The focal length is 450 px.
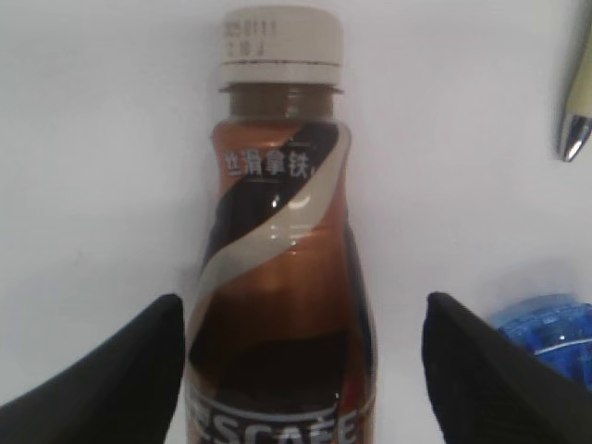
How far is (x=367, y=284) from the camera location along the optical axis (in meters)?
0.17

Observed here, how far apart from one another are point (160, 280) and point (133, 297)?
1.2 cm

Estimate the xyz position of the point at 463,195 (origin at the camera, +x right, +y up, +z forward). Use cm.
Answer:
(5.8, 0.4, 16.0)

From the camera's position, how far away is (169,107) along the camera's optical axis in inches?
5.83

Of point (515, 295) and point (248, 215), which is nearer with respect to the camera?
point (248, 215)

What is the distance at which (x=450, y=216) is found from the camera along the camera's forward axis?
16.2 cm

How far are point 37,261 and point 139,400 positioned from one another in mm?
94

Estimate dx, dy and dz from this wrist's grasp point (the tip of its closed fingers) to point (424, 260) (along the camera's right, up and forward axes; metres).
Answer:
(0.044, 0.012, 0.045)

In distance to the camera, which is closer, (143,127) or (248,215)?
(248,215)

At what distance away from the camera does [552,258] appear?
0.17 m

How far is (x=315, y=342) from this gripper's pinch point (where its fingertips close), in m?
0.008

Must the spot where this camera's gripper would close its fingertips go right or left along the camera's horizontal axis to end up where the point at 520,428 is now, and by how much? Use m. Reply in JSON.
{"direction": "right", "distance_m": 0.033}

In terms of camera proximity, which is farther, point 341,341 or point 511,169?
point 511,169

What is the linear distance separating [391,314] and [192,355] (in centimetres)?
8.0

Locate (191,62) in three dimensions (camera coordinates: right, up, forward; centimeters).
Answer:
(-3.3, 4.6, 14.5)

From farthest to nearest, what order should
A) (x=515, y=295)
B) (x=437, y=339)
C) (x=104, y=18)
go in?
(x=515, y=295)
(x=104, y=18)
(x=437, y=339)

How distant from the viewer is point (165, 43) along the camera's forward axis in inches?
5.63

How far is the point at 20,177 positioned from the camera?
0.15 meters

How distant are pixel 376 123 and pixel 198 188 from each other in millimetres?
64

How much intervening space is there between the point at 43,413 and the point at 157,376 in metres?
0.03

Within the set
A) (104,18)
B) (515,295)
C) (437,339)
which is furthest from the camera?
(515,295)

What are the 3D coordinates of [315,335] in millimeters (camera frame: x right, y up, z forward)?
(5, -32, 114)

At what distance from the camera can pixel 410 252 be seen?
165 millimetres

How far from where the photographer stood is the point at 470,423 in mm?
93

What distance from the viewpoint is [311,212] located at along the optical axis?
113 millimetres

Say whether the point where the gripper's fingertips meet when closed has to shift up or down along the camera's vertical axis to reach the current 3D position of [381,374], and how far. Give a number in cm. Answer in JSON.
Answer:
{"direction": "down", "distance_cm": 3.3}

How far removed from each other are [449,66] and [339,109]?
0.124ft
